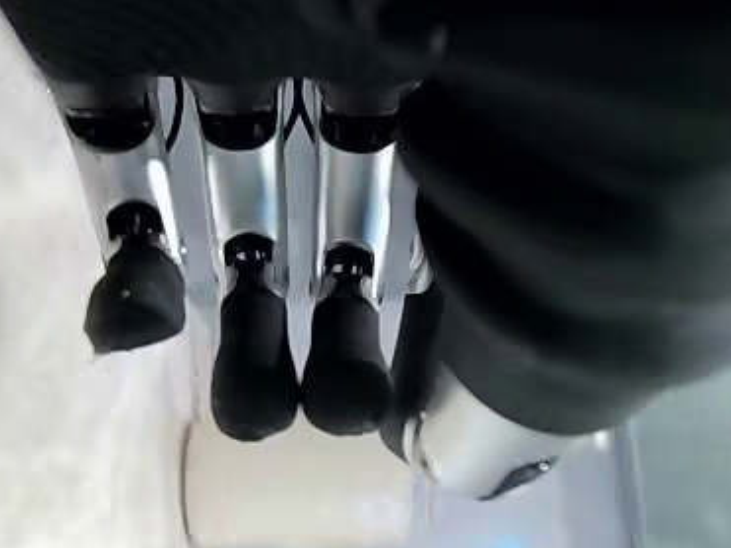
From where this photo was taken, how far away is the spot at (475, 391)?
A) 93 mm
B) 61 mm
A

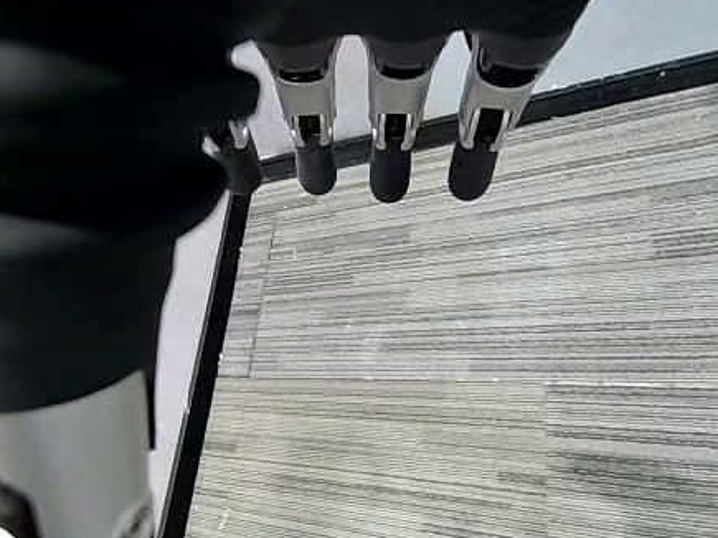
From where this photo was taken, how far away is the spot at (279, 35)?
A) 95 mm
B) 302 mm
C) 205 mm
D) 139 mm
A

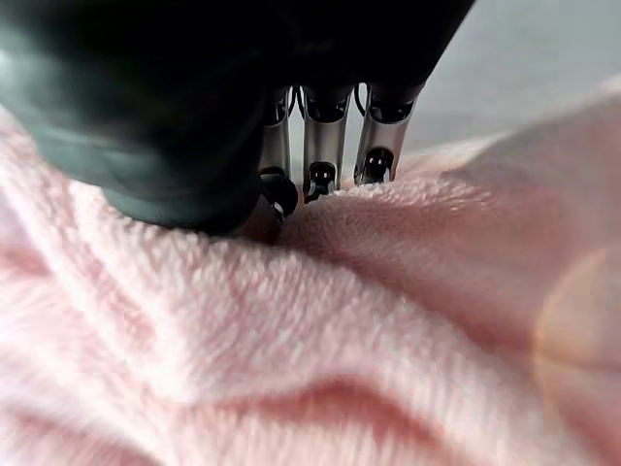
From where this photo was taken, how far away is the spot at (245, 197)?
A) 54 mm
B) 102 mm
B

